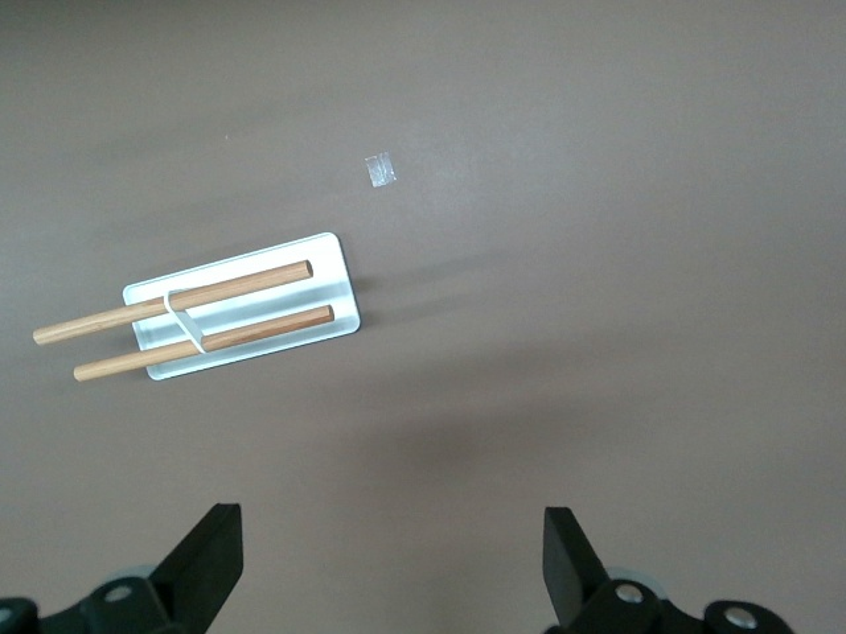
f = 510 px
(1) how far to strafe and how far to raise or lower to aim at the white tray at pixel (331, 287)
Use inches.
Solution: Left: 3 inches; up: 3 inches.
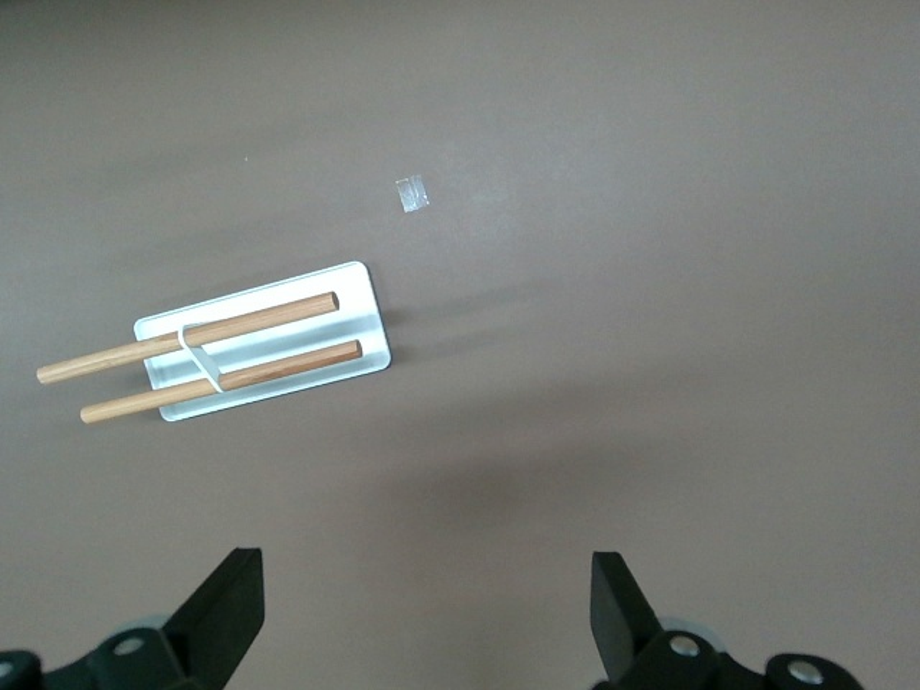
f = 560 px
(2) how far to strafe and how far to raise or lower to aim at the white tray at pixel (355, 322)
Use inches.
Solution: Left: 4 inches; up: 2 inches.
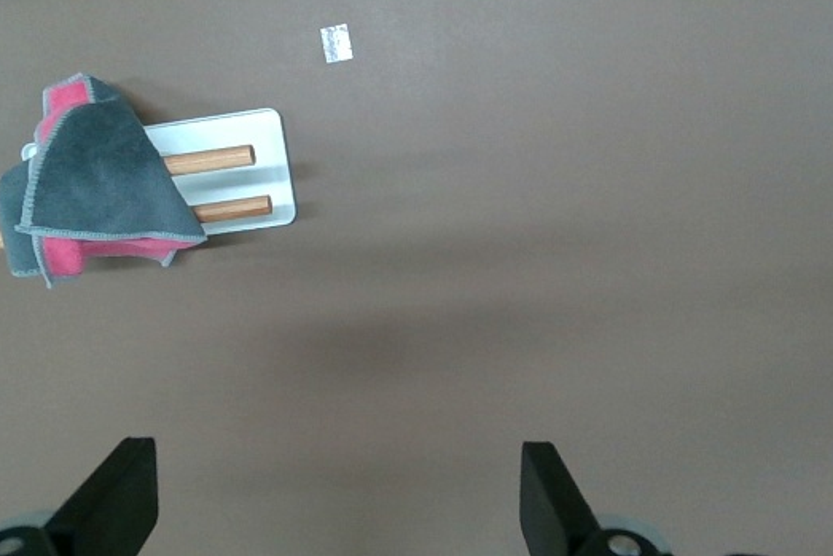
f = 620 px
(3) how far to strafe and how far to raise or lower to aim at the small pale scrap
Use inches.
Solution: Left: 1 inch; up: 7 inches.
